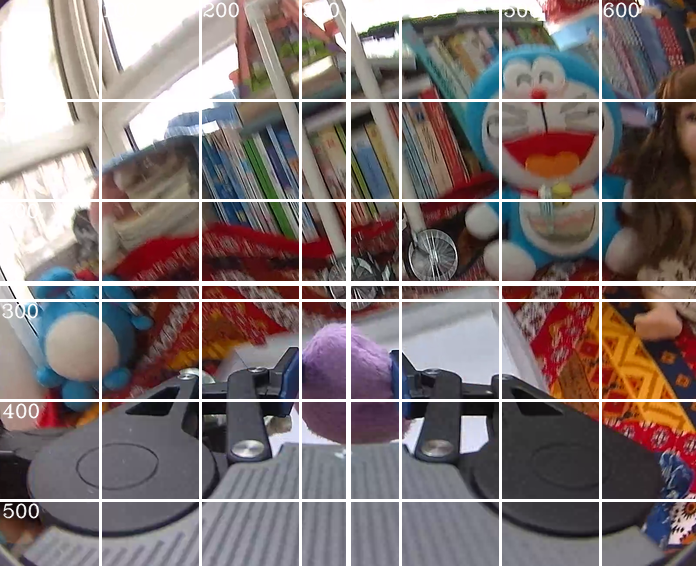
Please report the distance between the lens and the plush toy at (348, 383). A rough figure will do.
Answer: 12 centimeters
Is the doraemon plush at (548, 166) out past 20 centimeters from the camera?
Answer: yes
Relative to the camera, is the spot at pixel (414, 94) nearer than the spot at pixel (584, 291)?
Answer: no
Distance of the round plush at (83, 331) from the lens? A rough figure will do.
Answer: 41 centimeters
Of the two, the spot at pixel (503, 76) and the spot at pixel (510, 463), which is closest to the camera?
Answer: the spot at pixel (510, 463)
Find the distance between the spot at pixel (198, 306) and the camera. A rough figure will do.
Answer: 49 centimeters
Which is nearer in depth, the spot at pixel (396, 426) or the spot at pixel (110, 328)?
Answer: the spot at pixel (396, 426)
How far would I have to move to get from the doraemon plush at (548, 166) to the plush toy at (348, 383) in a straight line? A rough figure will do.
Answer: 27 centimeters
